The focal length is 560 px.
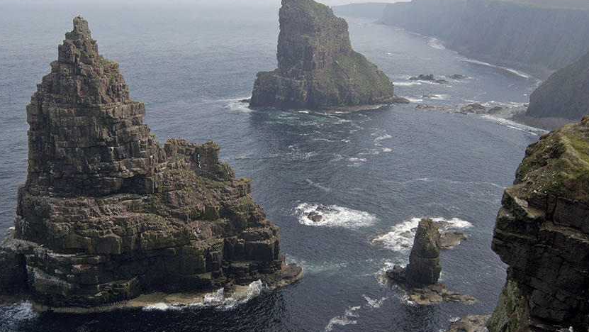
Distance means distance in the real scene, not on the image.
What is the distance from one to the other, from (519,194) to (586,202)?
5.00 m

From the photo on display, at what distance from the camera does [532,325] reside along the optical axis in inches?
1836

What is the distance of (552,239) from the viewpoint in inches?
1754

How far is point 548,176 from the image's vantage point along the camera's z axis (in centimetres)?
4582

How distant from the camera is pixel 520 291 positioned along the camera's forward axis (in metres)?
52.8

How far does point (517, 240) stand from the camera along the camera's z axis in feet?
151

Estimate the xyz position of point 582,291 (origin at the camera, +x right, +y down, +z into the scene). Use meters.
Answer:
(22.82, 9.97, 44.95)

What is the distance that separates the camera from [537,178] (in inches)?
1842

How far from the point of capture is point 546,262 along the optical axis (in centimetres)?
4551

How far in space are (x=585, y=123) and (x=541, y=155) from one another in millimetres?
5348

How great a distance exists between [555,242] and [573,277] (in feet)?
10.3

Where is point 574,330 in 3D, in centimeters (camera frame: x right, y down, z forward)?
(2208, 1296, 4478)

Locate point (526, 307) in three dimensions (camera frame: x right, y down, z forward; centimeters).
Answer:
(2037, 1241, 4964)

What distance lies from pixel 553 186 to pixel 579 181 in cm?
183

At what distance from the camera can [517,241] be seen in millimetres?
45929

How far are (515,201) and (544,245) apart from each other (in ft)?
13.3

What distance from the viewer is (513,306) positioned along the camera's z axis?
176ft

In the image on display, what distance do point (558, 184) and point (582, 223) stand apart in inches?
139
